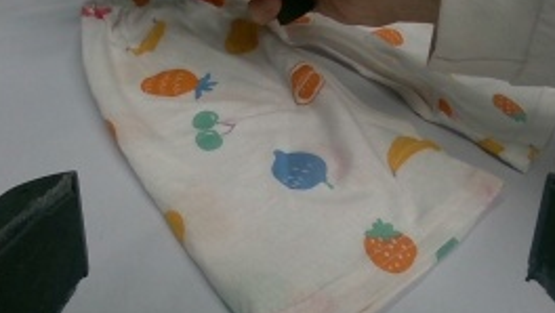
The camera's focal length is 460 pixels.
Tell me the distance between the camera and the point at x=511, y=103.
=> 32 centimetres.
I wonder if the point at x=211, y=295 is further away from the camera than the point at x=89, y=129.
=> No.
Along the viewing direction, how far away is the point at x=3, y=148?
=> 21 centimetres.
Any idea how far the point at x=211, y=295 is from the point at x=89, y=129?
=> 11 centimetres.
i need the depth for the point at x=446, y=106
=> 29 centimetres.
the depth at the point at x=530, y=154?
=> 27 centimetres.
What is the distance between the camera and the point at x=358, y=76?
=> 31 centimetres.
